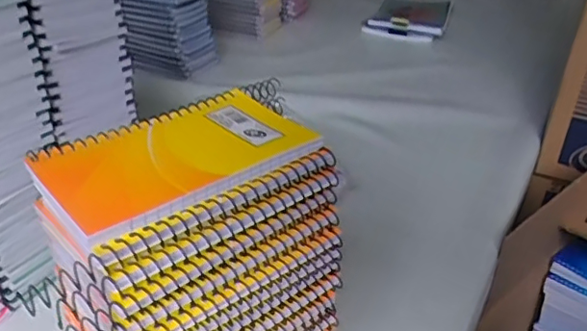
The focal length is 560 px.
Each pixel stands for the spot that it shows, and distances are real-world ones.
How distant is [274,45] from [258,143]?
921 mm

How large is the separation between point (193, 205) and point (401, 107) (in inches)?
27.31

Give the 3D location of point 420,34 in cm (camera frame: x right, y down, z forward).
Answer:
(25.5, -26.5, 112.6)

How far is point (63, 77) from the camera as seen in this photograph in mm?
504

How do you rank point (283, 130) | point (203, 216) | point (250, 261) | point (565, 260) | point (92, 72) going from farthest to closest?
1. point (565, 260)
2. point (92, 72)
3. point (283, 130)
4. point (250, 261)
5. point (203, 216)

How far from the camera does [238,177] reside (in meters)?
0.268

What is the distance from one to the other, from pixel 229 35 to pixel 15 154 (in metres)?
0.716

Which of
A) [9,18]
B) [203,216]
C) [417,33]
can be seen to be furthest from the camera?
[417,33]

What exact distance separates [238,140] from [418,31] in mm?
901

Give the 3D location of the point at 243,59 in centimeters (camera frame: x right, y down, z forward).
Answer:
(-10.3, -22.1, 116.1)

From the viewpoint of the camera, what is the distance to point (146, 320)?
0.247 metres

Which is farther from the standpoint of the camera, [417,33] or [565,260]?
[417,33]

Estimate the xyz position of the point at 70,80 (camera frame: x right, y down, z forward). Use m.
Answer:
(-0.204, -0.078, 0.512)

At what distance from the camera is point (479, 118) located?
2.754ft

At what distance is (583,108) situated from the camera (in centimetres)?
77.9

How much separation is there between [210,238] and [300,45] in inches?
42.07

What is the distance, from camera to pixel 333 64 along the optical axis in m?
1.244

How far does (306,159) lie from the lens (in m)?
0.285

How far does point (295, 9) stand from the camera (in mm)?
1233

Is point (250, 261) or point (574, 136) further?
point (574, 136)

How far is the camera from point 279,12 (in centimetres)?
116.7

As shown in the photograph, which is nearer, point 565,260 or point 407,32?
point 565,260

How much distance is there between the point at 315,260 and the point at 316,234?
0.55 inches
